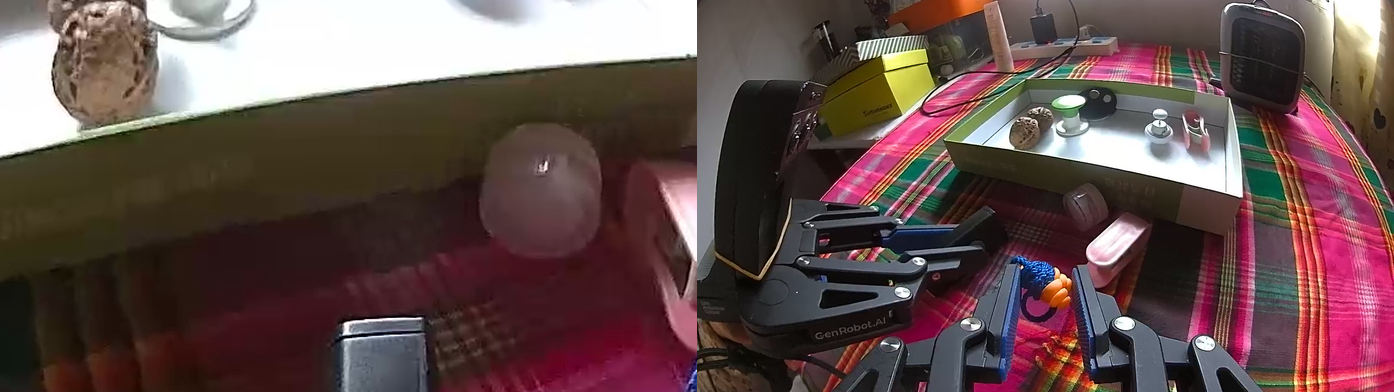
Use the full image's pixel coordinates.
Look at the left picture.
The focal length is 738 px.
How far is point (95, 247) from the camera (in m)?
0.150
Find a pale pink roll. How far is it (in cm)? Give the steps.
Location: (542, 186)
Opposite edges: (538, 259), (543, 123)
Size in pixels = √((543 - 538)² + (259 - 123)²) = 136 px
True size ≈ 3.0 cm
Distance = focal length · true size / size in pixels = 738 · 3.0 / 136 = 16.3 cm
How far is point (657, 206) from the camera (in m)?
0.163
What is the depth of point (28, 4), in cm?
21.0
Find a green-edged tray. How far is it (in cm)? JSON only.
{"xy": [254, 175], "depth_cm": 15.0}
